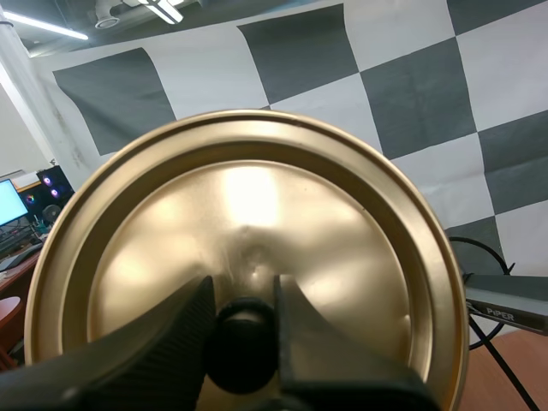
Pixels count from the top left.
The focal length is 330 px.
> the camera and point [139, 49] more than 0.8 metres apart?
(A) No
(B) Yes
(A) No
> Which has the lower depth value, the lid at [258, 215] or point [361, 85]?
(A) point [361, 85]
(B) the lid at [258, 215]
(B) the lid at [258, 215]
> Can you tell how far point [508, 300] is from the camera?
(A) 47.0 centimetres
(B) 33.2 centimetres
(B) 33.2 centimetres
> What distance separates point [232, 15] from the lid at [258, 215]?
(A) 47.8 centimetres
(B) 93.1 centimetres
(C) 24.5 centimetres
(A) 47.8 centimetres
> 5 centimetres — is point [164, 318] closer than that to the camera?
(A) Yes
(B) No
(B) No
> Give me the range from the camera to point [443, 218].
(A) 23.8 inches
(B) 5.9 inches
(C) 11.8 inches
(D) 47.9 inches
(A) 23.8 inches
